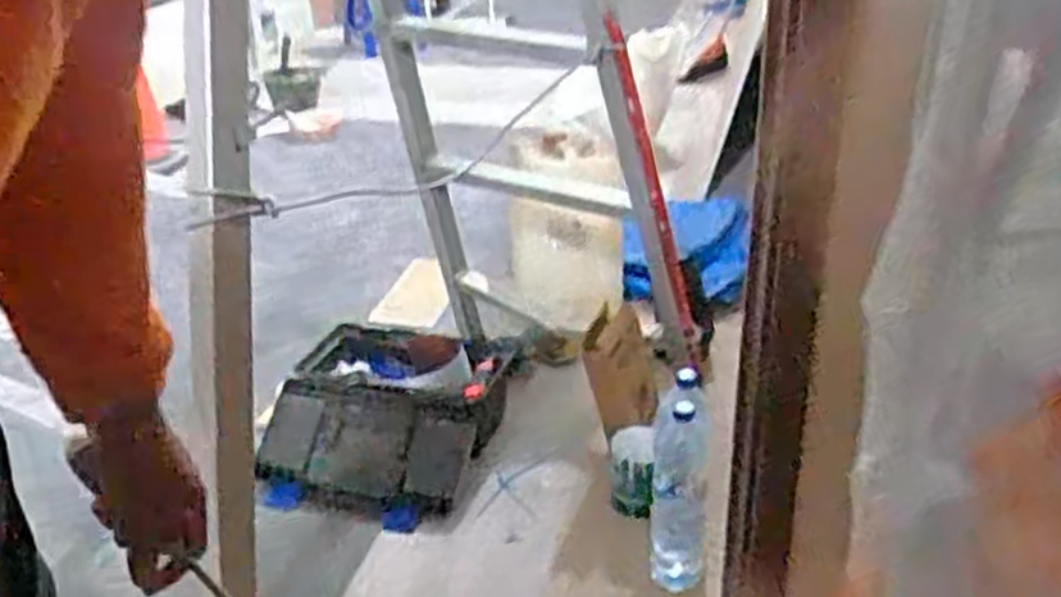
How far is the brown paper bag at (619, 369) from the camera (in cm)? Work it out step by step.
Edge pixels: (607, 304), (643, 424)
True size ≈ 23.6 cm
Apparent size = √((643 − 607)² + (424 − 304)²) = 125 px
Focal length ≈ 1000 px
Distance = focal length × true size / apparent size = 1000 × 23.6 / 125 = 188.8 cm
